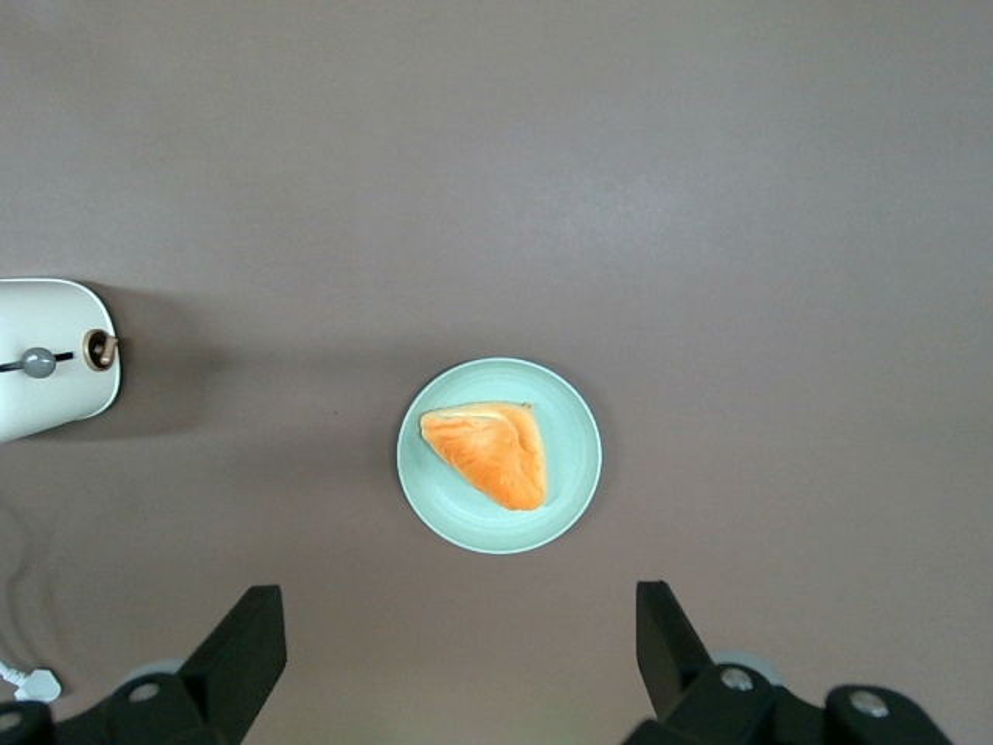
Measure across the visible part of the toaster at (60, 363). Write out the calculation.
Real size ≈ 13.4 cm
Edges: (60, 280), (60, 426)
Size in pixels = 426 − 280 = 146 px
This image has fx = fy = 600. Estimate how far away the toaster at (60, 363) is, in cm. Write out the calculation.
Distance = focal length × real size ÷ size in pixels = 600 × 13.4 ÷ 146 = 55.1 cm
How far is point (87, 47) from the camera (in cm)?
54.4
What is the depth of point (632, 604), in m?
0.635
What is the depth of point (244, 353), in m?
0.590
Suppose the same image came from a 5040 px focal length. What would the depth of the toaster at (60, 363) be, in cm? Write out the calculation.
Distance = focal length × real size ÷ size in pixels = 5040 × 13.4 ÷ 146 = 462.6 cm
